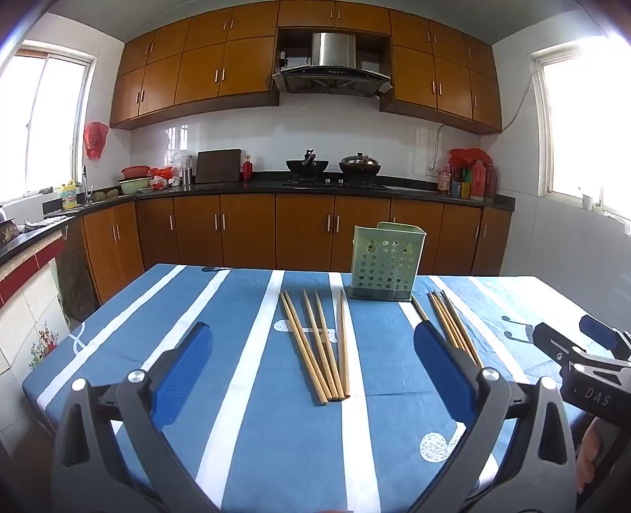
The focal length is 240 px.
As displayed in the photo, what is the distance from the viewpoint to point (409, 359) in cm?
29.5

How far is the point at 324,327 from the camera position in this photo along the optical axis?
14.22 inches

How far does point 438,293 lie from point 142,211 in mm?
1902

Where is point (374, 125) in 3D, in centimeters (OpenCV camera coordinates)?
(50.4, -112.8, 180.8)

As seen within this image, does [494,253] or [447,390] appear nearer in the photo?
[447,390]

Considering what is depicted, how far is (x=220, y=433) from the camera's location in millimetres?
179

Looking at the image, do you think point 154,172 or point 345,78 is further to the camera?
point 154,172

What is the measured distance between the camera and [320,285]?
0.503m

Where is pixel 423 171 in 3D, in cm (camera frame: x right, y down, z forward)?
(97.5, -77.8, 193.0)

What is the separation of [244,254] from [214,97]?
1206mm

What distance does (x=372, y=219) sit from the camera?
1526mm

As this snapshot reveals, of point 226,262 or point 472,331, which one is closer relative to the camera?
point 472,331

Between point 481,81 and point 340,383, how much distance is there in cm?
244.2

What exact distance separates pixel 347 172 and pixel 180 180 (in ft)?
4.761

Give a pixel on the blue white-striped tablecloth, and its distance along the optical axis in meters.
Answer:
(197, 316), 0.367 meters

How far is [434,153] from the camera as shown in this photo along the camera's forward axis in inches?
73.84

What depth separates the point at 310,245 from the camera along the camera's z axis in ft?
5.184

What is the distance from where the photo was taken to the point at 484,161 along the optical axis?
1617 millimetres
